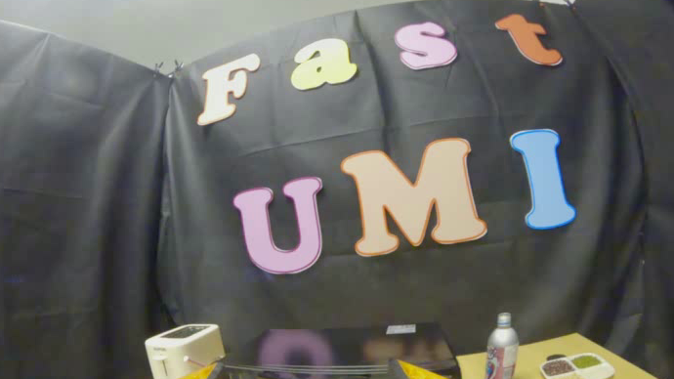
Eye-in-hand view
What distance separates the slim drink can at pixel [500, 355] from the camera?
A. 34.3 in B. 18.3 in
B.
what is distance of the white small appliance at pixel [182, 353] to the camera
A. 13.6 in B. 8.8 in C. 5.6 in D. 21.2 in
D.
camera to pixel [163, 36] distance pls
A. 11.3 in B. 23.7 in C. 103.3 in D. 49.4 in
D.
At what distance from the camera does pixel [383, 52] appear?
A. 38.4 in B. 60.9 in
A.
